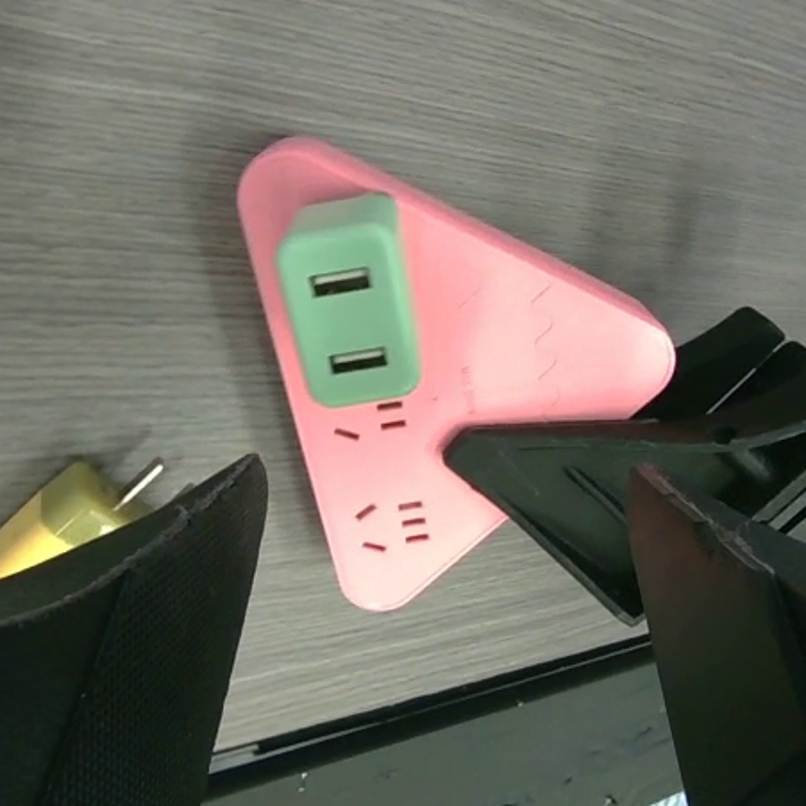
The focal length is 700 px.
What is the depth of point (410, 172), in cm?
23.1
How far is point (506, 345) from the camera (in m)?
0.199
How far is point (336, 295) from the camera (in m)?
0.144
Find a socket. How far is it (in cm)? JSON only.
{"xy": [485, 381], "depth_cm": 20.3}
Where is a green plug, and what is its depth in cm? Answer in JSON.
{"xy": [349, 299], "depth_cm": 14.5}
